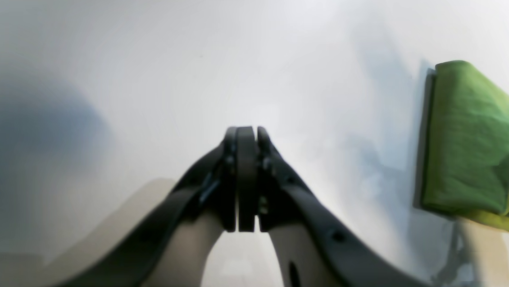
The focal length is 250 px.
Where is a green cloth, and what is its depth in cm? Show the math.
Position in the image: (474, 176)
Opposite edges: (474, 220), (487, 78)
Span in pixels = √((487 − 474)² + (220 − 78)²) = 143 px
Real span ≈ 15.6 cm
Depth = focal length × real span ÷ span in pixels = 250 × 15.6 ÷ 143 = 27.3 cm
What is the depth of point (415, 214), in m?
0.247
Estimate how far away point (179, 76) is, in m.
0.192
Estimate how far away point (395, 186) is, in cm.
24.3
